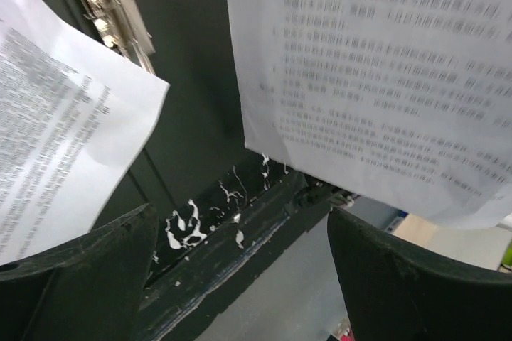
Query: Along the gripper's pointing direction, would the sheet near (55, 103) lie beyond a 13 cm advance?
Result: No
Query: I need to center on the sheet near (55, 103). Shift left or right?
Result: Left
